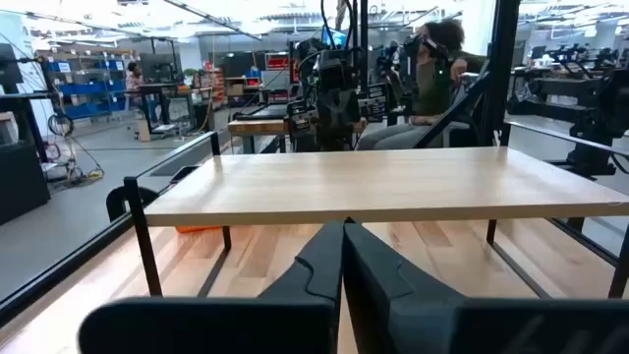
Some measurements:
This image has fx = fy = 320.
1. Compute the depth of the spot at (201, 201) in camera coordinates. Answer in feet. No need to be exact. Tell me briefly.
Estimated at 1 ft.
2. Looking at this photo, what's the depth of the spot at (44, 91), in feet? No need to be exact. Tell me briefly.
12 ft or so.
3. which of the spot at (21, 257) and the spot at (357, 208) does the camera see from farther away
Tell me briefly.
Probably the spot at (21, 257).
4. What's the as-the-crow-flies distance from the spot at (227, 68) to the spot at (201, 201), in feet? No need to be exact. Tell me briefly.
15 ft or so.
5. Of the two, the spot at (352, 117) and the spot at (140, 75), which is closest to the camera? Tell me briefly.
That would be the spot at (352, 117).
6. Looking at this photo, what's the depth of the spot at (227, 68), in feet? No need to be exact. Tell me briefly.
The camera is 14 ft from the spot at (227, 68).
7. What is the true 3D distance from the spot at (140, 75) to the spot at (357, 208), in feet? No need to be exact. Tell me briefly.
I get 17 ft.
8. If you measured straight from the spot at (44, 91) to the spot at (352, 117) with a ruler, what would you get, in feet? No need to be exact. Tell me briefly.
Close to 15 ft.
